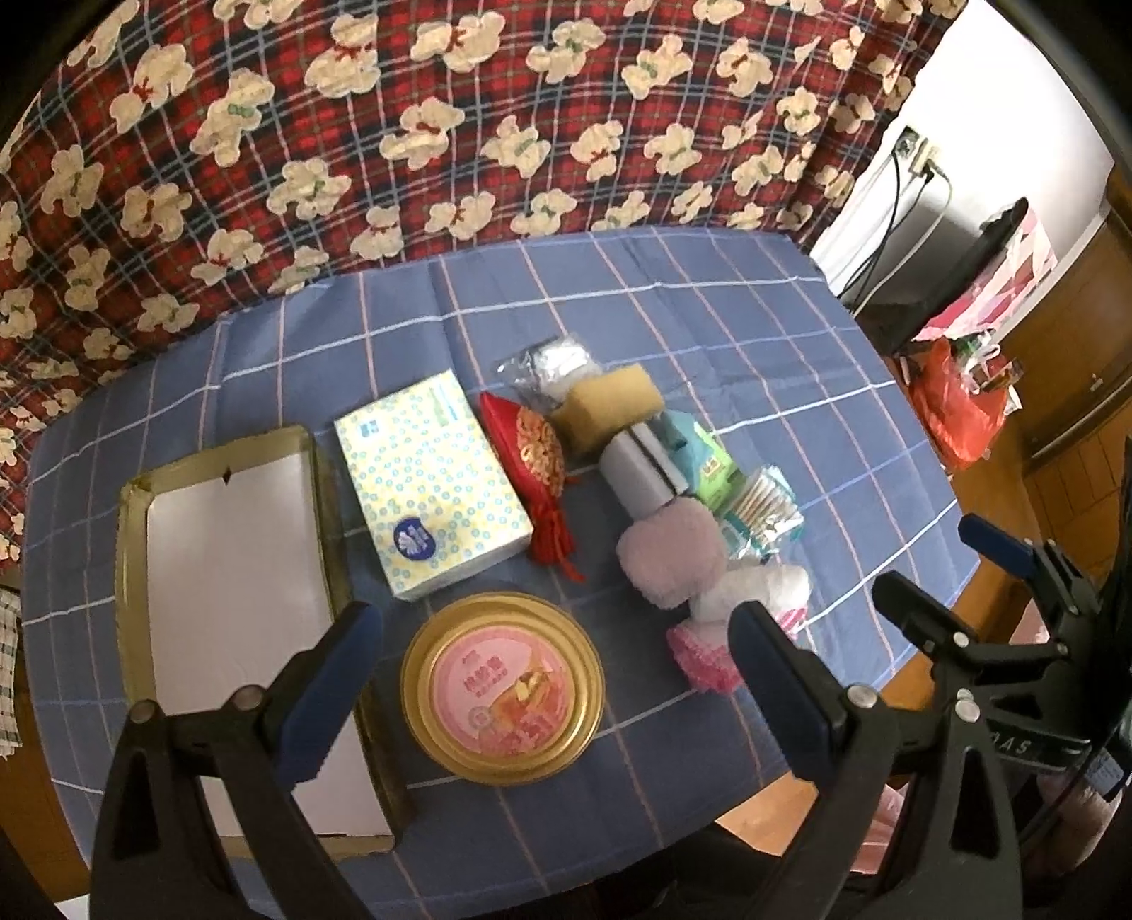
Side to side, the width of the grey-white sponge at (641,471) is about 5 centimeters.
